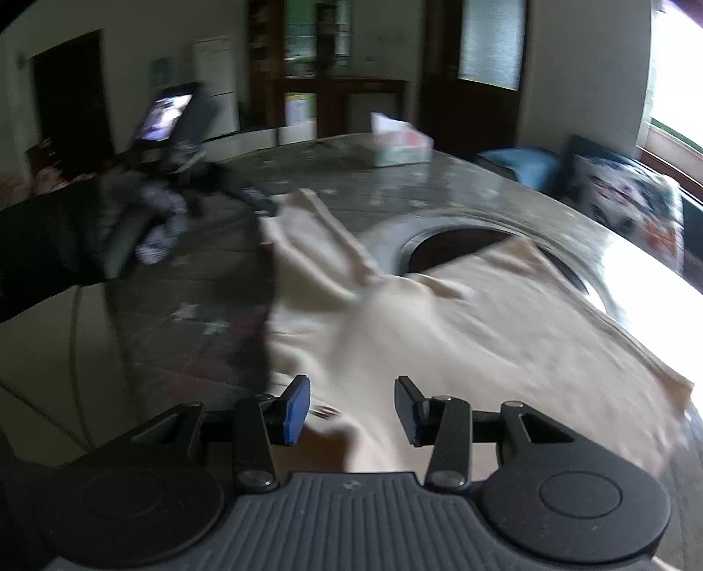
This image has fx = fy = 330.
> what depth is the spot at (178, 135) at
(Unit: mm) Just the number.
207
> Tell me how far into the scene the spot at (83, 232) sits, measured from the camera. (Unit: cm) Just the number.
19.9
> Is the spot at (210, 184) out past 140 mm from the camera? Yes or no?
Yes
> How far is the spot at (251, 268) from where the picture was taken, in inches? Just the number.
12.1
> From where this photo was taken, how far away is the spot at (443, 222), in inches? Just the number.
15.4
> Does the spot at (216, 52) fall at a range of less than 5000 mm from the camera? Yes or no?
Yes
